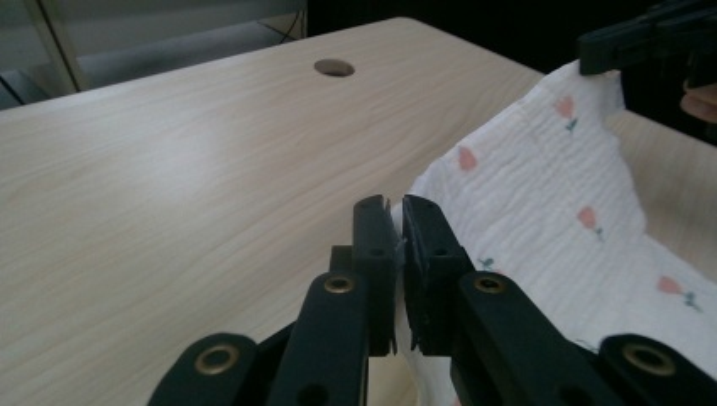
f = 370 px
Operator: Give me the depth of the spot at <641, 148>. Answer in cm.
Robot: 41.0cm.
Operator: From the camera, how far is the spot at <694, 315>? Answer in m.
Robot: 0.241m.
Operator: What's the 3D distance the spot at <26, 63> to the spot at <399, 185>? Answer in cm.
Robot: 137.4cm.
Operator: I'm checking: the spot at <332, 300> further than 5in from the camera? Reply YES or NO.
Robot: NO.
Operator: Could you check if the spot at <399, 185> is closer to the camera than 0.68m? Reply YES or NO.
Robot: YES.
